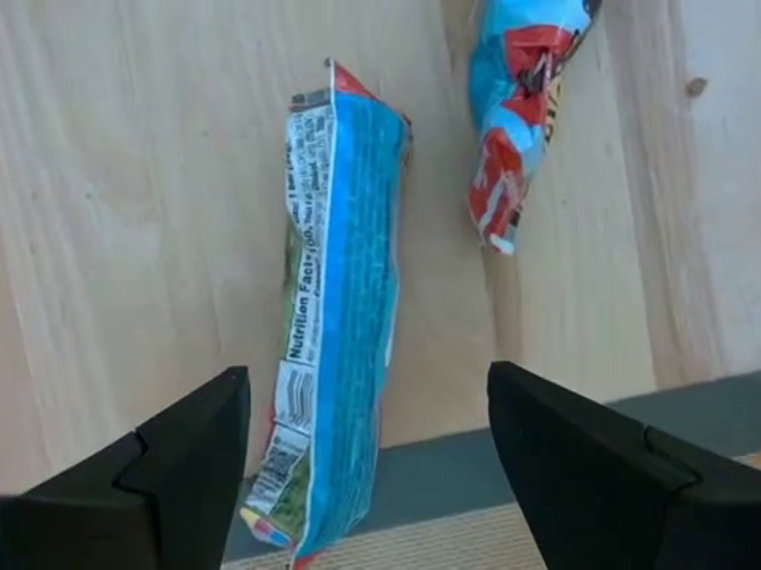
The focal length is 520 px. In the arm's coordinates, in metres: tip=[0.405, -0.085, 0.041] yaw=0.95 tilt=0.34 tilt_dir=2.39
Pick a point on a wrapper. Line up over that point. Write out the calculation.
Wrapper: at (335, 317)
Where the gripper would land: (353, 363)
Gap right in the image ≈ -0.005 m
Gap up in the image ≈ 0.012 m
Image right, in the arm's axes = (cos(yaw), sin(yaw)) = (cos(0.95), sin(0.95)) = (0.582, 0.813)
Image up, in the arm's axes = (-sin(yaw), cos(yaw)) = (-0.813, 0.582)
Move = gap right * image right + gap up * image up = -0.005 * (0.582, 0.813) + 0.012 * (-0.813, 0.582) = (-0.013, 0.003) m
New position = tip + move = (0.405, -0.085) + (-0.013, 0.003) = (0.392, -0.082) m
Distance to move = sqrt((-0.013)^2 + 0.003^2) = 0.013 m
Lined up already (within 0.02 m)? 0.013 < 0.02, so yes
